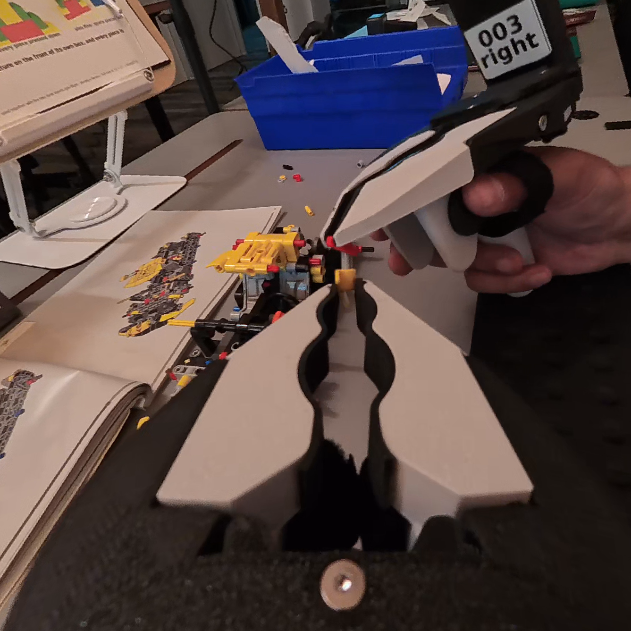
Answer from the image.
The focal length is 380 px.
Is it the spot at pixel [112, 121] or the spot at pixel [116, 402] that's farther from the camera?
The spot at pixel [112, 121]
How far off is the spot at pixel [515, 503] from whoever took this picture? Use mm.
60 millimeters
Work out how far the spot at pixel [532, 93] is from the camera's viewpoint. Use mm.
169 millimeters
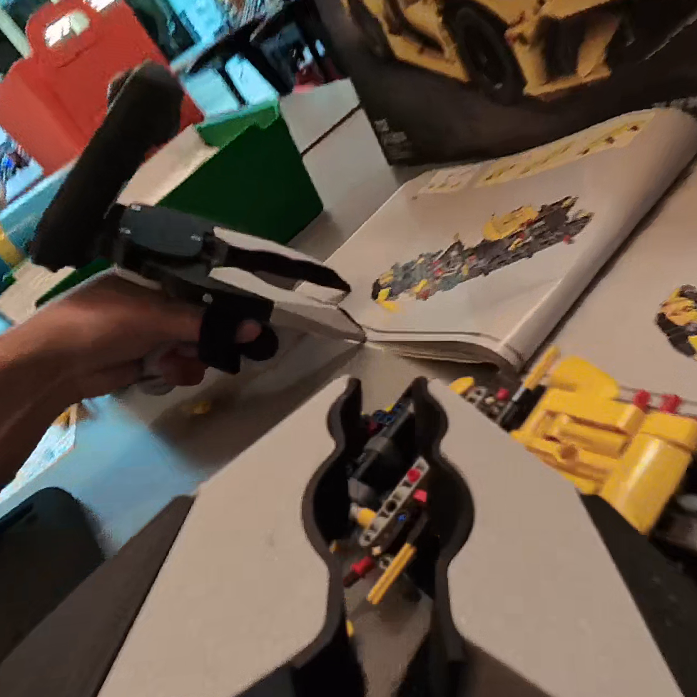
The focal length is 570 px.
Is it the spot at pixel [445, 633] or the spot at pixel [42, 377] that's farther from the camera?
The spot at pixel [42, 377]
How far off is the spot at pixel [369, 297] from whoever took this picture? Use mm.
421 millimeters
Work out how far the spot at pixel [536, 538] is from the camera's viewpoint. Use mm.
80 millimeters
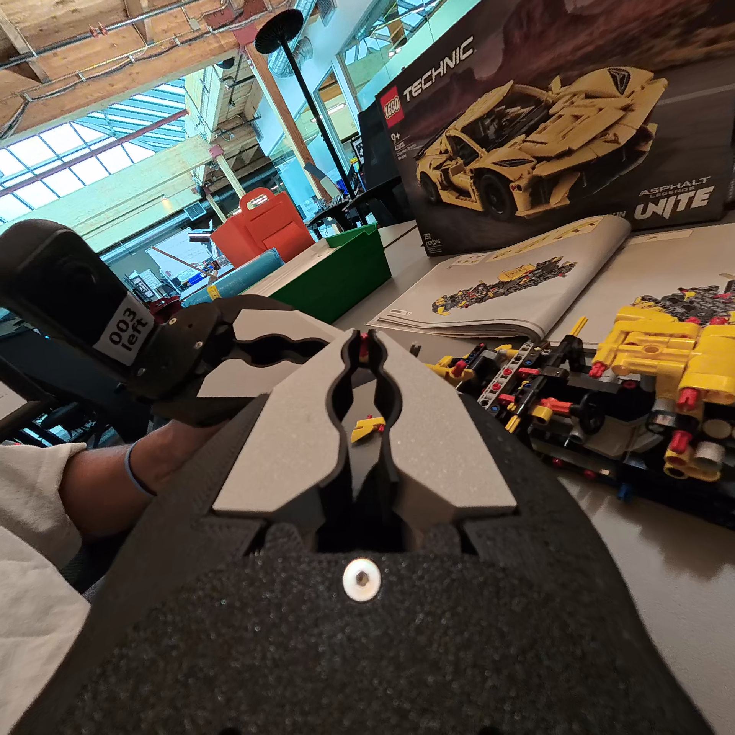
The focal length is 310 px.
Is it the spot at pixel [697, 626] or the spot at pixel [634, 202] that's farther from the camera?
The spot at pixel [634, 202]
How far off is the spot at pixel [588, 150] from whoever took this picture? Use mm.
325 millimeters
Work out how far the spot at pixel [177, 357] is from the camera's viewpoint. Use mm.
191 millimeters
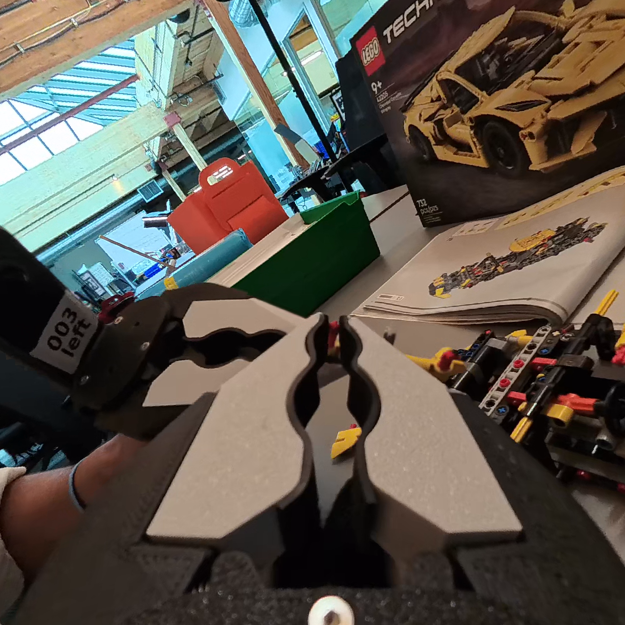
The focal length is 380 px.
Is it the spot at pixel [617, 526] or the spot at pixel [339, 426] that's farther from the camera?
The spot at pixel [339, 426]
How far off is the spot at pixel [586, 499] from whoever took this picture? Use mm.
154 millimeters
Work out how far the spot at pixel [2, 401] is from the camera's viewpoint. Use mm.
1108 millimeters
